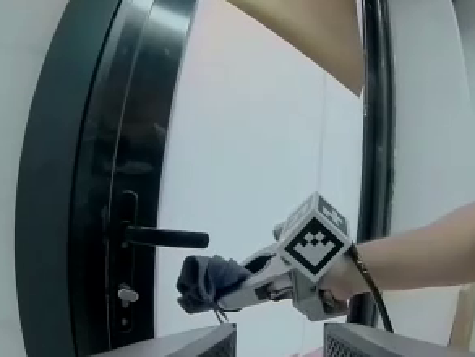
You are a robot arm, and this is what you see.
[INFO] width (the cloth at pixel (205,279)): 8 cm
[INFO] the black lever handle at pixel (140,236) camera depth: 30 cm
